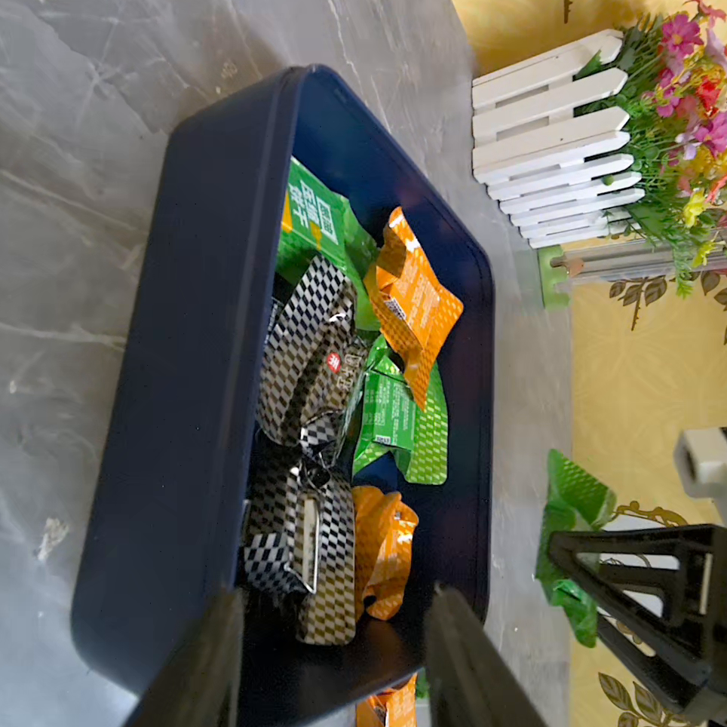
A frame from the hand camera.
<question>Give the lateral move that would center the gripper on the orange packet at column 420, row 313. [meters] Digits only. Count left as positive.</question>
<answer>-0.049</answer>
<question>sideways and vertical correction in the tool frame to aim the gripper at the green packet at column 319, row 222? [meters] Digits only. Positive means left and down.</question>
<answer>[0.002, -0.031]</answer>
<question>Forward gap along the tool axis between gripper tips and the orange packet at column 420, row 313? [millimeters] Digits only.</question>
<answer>172</answer>
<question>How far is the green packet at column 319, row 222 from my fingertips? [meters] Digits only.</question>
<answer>0.149</answer>
